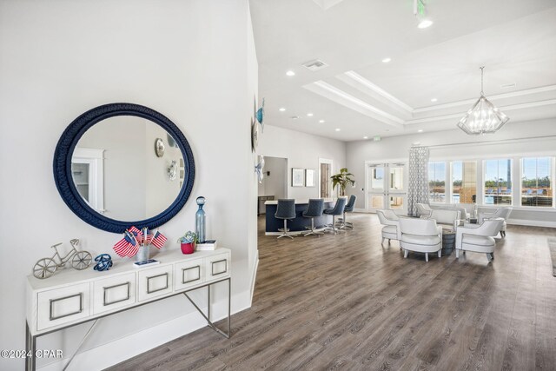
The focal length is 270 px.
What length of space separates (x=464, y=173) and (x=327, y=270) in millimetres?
8279

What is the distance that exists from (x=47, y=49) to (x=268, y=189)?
9.71 meters

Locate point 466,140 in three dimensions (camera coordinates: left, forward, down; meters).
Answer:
(-6.64, 9.35, -1.59)

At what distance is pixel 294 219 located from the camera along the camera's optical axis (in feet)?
22.9

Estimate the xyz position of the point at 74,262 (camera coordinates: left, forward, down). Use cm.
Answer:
(142, 185, 54)

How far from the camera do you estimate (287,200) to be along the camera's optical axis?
6.21 metres

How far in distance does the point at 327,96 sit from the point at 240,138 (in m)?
4.02

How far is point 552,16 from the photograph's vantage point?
3.52m

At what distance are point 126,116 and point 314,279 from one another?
9.94 feet

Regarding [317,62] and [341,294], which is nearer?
[341,294]

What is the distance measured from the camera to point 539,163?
8.34 metres

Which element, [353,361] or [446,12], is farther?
[446,12]

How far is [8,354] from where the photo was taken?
1678mm

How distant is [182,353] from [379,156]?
36.7ft

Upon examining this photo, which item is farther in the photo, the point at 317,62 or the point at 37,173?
the point at 317,62

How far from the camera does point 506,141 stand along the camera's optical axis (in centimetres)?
868

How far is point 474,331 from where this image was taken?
246cm

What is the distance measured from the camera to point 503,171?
8.87 metres

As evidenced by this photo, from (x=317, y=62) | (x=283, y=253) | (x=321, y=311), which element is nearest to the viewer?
(x=321, y=311)

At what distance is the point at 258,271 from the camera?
13.3 feet

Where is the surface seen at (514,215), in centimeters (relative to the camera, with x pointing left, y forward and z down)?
(-776, 872, 100)

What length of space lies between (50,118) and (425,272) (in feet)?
15.7

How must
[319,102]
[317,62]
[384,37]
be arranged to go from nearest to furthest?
[384,37] → [317,62] → [319,102]
